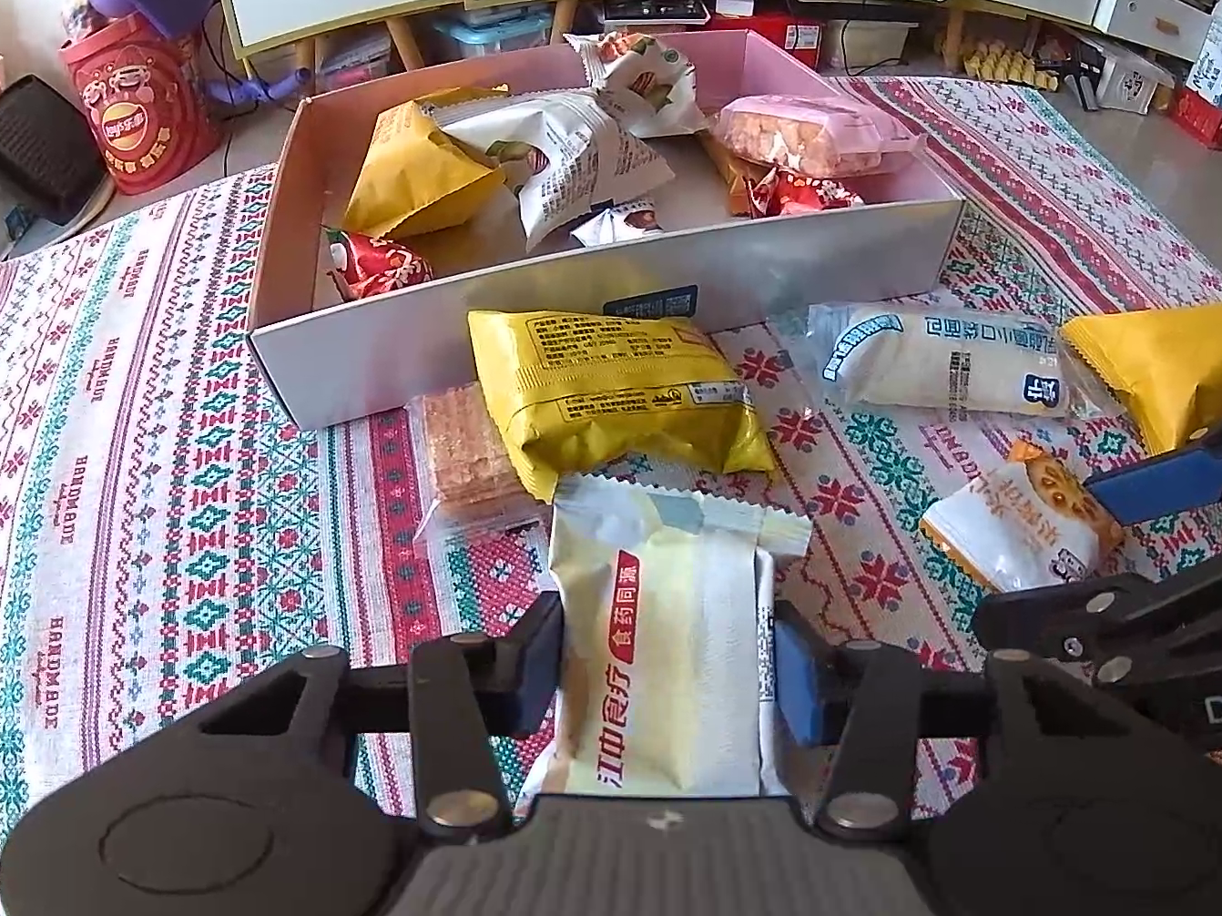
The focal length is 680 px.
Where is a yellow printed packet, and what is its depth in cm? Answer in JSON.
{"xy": [576, 389], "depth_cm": 16.5}
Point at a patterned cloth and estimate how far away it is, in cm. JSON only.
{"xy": [151, 537], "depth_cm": 18.1}
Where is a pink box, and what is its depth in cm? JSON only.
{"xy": [333, 361], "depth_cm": 18.9}
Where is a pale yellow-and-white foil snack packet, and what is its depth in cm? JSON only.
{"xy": [667, 685], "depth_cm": 14.1}
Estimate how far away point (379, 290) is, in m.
0.203
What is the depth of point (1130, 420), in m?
0.221
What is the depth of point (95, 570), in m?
0.170
